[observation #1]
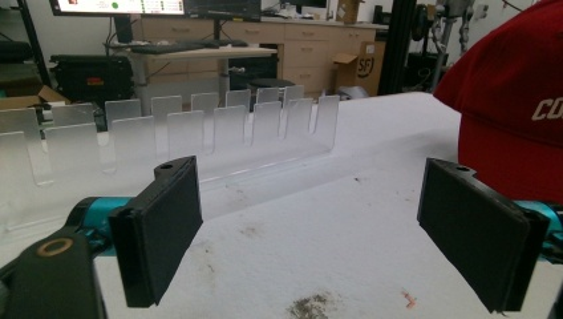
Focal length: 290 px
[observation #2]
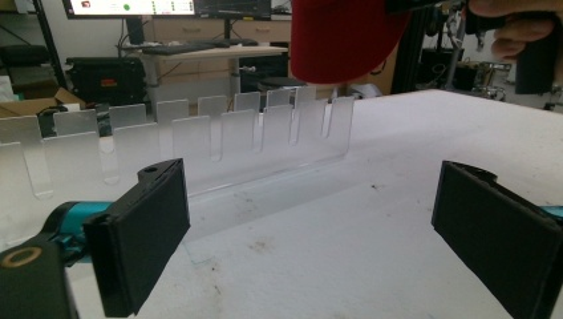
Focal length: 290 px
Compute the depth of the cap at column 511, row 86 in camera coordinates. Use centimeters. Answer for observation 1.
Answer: 27.1 centimeters.
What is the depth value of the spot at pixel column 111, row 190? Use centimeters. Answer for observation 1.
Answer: 22.4 centimeters.
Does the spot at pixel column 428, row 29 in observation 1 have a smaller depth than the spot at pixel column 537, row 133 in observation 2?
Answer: No.
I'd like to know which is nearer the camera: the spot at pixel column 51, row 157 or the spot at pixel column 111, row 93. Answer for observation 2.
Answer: The spot at pixel column 51, row 157.
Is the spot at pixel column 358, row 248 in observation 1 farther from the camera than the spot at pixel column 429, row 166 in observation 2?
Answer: No.
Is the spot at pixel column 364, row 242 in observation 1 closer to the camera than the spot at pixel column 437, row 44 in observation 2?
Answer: Yes.
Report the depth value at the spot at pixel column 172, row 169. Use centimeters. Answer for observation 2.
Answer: 8.8 centimeters.
